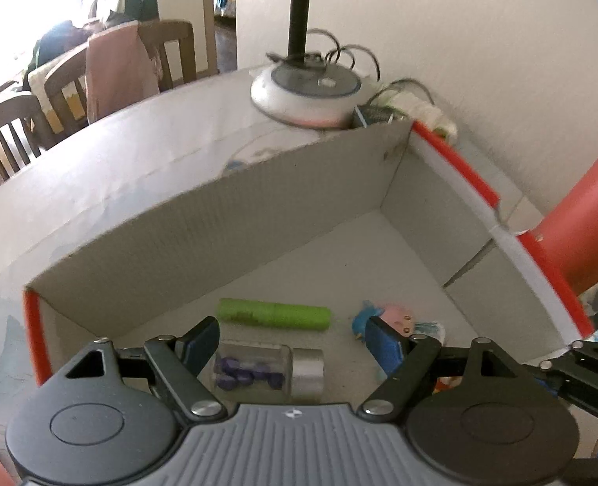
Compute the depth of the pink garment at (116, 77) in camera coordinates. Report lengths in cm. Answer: Maybe 59.1 cm.
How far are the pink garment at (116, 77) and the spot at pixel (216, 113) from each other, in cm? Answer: ~53.9 cm
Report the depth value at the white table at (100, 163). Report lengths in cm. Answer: 29.2 cm or so.
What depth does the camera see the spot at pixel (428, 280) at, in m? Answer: The spot at pixel (428, 280) sits about 0.241 m away.
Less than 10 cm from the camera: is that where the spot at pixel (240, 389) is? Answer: No.
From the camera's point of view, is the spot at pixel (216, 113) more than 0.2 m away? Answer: Yes.
